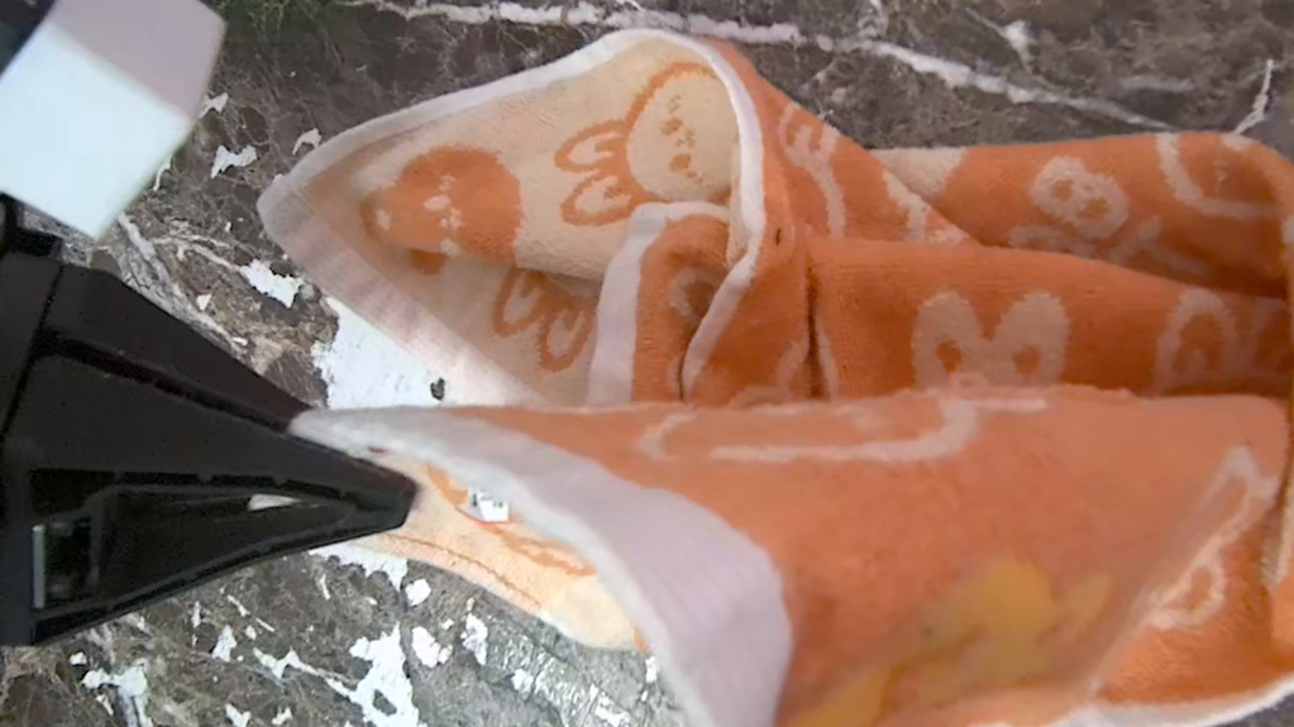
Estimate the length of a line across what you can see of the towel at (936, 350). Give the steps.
Physical size ≈ 23.8 cm
Edge pixels: (492, 588), (1287, 162)
Size in pixels = √((1287 - 492)² + (588 - 162)²) = 902 px
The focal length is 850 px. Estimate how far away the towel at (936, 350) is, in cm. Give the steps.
Depth = focal length × physical size / size in pixels = 850 × 23.8 / 902 = 22.4 cm
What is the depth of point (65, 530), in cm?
17.0
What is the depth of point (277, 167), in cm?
30.9
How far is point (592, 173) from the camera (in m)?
0.26
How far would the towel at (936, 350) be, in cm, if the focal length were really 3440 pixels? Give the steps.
Depth = focal length × physical size / size in pixels = 3440 × 23.8 / 902 = 90.8 cm
